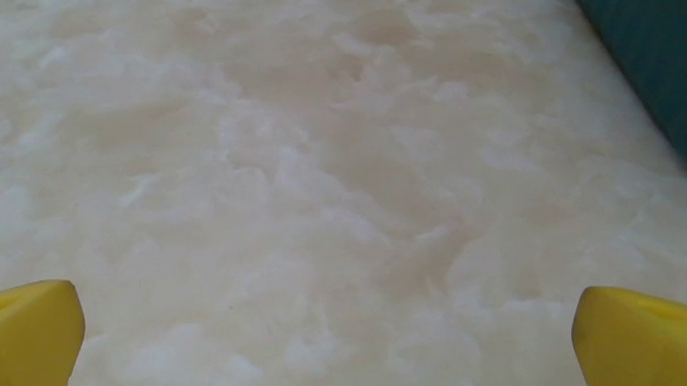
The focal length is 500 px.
Q1. My fingers need to get to the teal plastic tray @ (666, 27). Left or right, up or down, forward or back, by how much each?
A1. Right by 14.9 cm / up by 1.7 cm / forward by 14.6 cm.

